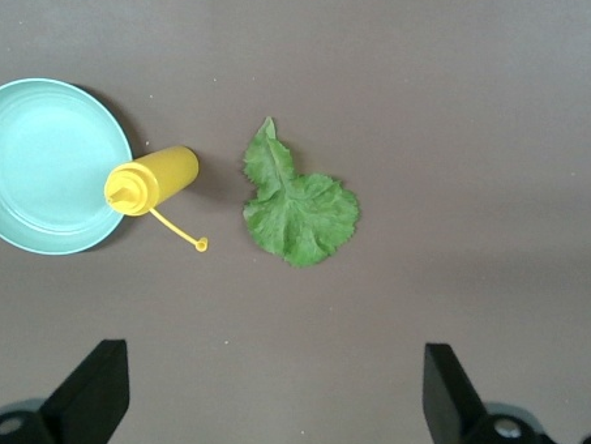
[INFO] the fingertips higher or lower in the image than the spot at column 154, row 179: Lower.
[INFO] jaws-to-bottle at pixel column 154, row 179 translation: Left by 0.125 m, up by 0.020 m, forward by 0.281 m.
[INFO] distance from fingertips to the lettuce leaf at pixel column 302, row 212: 0.408 m.
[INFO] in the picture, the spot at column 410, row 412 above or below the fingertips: Below.
